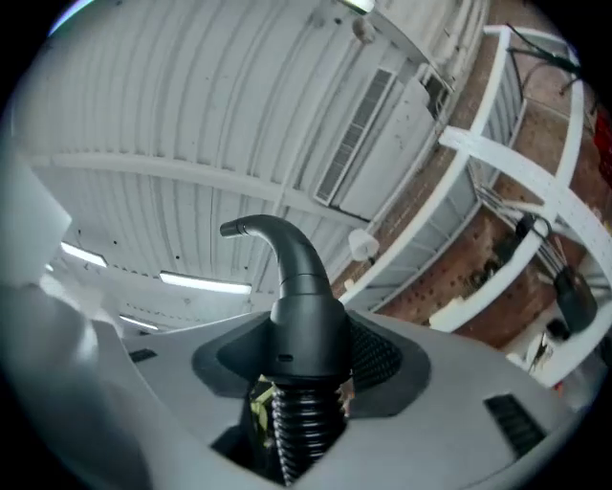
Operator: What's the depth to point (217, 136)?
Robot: The camera is 38.9 in from point (217, 136).
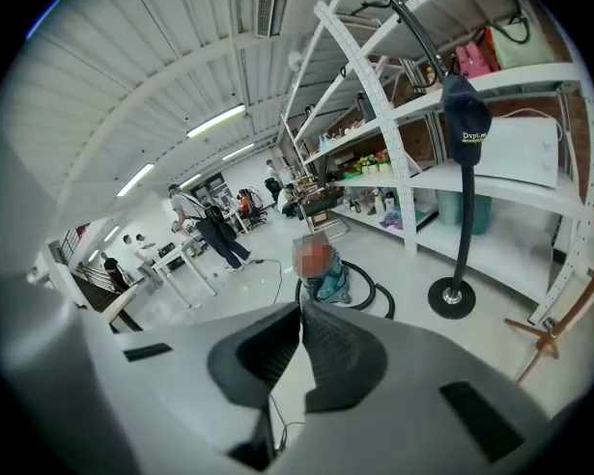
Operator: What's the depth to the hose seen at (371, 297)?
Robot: The camera is 32.5 in from the hose seen at (371, 297).
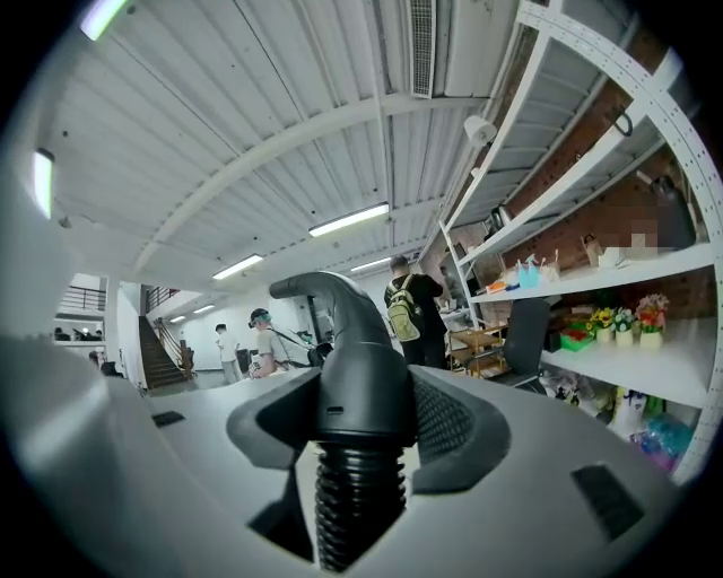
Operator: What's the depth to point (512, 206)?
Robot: The camera is 52.9 in from point (512, 206).
